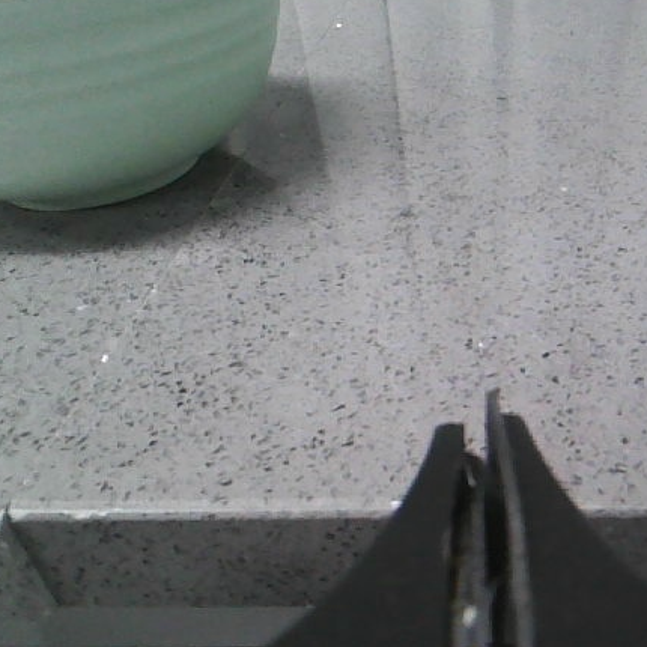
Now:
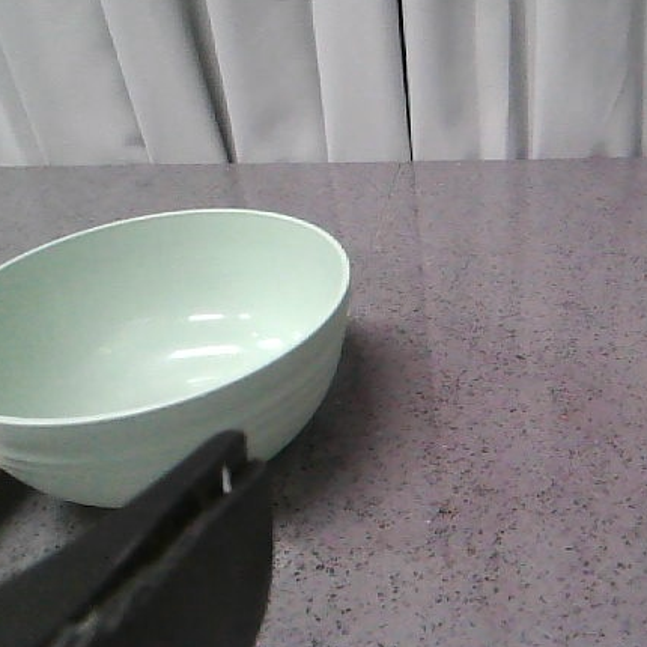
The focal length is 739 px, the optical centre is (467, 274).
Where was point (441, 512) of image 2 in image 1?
[402, 215]
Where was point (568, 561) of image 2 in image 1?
[556, 248]
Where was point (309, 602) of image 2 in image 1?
[231, 289]
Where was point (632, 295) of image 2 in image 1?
[633, 50]
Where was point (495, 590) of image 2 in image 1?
[466, 273]
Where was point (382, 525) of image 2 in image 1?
[330, 226]
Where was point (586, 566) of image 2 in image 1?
[579, 251]
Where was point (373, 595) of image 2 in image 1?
[314, 281]
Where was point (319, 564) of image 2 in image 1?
[248, 259]
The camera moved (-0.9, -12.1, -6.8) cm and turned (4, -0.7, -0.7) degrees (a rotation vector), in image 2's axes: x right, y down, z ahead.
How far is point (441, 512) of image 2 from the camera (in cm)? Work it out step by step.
Same point in image 1: (402, 215)
Lens distortion: small
With the camera's turn undone = (402, 215) rotated by (-4, 0.7, 0.7) degrees = (412, 266)
Disparity in y = 266 - 512 = -246 px
Pixels from centre = 266 - 274 = -8 px
Depth = (focal length * move down - pixels from centre * move ahead) / disparity = (739 * (-12.1) - (-8) * (-6.8)) / (-246) = (-8941.9 - 54.4) / (-246) = -8996.3 / (-246) = 36.6 cm
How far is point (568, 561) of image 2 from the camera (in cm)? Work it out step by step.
Same point in image 1: (556, 248)
Lens distortion: small
With the camera's turn undone = (556, 248) rotated by (-4, 0.7, 0.7) degrees = (565, 301)
Disparity in y = 301 - 561 = -260 px
Pixels from centre = 301 - 274 = 27 px
Depth = (focal length * move down - pixels from centre * move ahead) / disparity = (739 * (-12.1) - 27 * (-6.8)) / (-260) = (-8941.9 - (-183.6)) / (-260) = -8758.3 / (-260) = 33.7 cm
